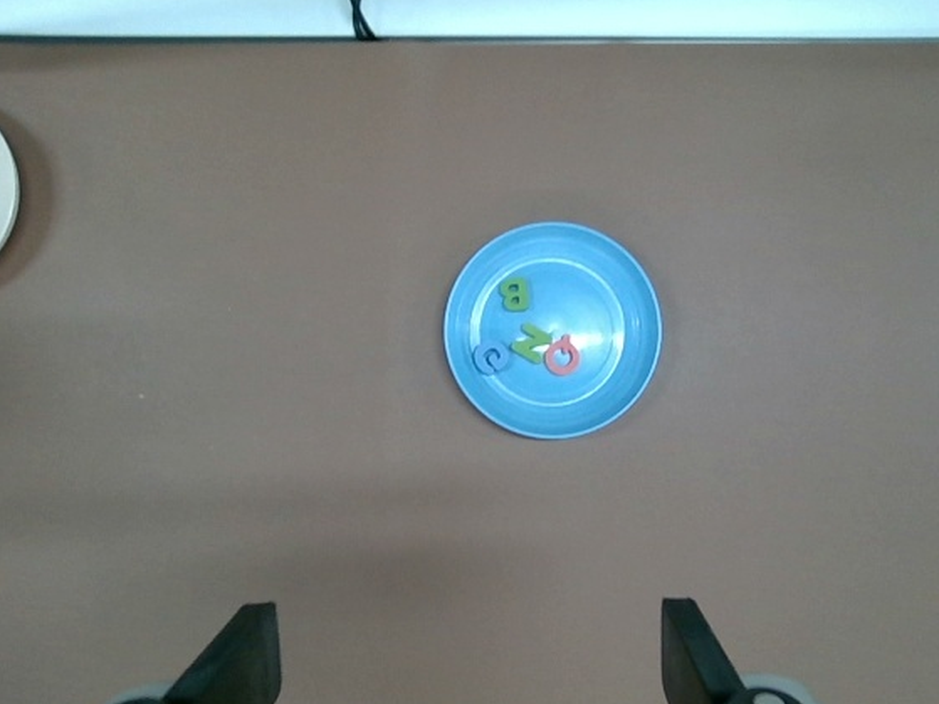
To pick up the blue plate, how wide is it across? In mm, please. -> 198
From the camera, how far is the blue plate? In mm, please. -> 608
